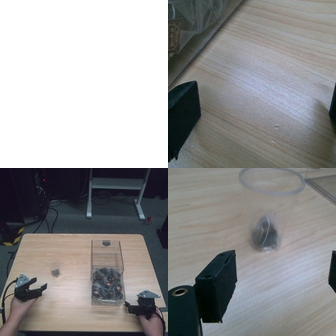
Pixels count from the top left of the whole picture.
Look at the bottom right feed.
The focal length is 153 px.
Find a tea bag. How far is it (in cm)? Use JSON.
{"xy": [265, 233], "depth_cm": 18.7}
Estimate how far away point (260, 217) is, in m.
0.17
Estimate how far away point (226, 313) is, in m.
0.15
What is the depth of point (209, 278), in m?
0.07
